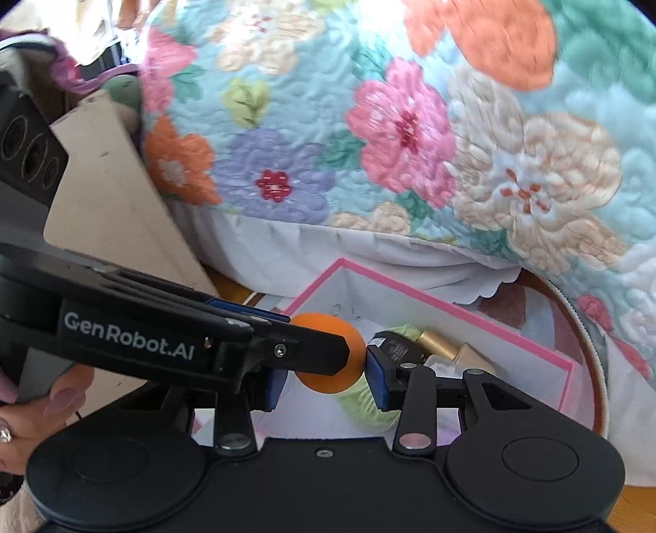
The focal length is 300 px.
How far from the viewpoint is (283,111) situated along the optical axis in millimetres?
300

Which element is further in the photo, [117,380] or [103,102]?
[117,380]

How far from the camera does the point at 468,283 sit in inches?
14.07

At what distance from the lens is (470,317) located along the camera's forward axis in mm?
263

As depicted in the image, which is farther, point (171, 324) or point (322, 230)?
point (322, 230)

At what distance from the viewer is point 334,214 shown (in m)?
0.372

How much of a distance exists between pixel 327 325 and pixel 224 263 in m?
0.401

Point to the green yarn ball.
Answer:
(369, 404)

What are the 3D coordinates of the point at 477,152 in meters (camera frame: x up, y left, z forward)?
(0.094, -0.108, 0.183)

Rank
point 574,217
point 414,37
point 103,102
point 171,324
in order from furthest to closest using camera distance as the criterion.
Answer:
point 103,102 > point 414,37 > point 574,217 > point 171,324

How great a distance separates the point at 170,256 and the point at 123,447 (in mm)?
388

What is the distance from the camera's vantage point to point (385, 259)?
37.8 centimetres

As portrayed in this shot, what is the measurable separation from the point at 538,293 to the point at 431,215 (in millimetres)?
154

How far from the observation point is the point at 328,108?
29.7cm

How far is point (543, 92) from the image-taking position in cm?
10.6

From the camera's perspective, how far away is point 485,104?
0.479 feet

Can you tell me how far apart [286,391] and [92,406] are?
1.038 feet

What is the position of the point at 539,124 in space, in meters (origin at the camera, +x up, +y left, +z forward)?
(0.090, -0.121, 0.122)
